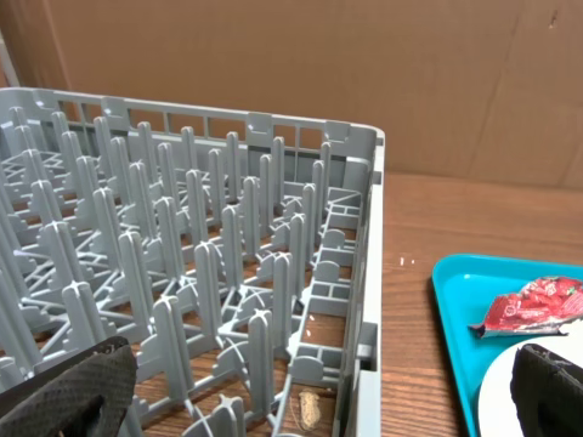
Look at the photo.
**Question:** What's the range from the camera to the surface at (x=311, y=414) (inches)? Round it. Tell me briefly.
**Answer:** From the viewpoint of this photo, the surface at (x=311, y=414) is 10 in away.

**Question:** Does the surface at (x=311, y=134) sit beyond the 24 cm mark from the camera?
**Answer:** Yes.

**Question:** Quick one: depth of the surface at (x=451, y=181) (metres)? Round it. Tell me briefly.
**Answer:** The distance from the camera to the surface at (x=451, y=181) is 0.58 m.

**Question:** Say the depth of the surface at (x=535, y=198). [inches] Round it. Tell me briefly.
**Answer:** Measured from the camera, the surface at (x=535, y=198) is 21 in away.

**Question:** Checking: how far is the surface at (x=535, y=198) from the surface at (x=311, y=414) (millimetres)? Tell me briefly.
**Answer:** The surface at (x=535, y=198) and the surface at (x=311, y=414) are 471 mm apart.

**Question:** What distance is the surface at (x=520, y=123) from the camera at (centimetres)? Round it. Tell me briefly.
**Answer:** The estimated depth of the surface at (x=520, y=123) from the camera is 54 cm.

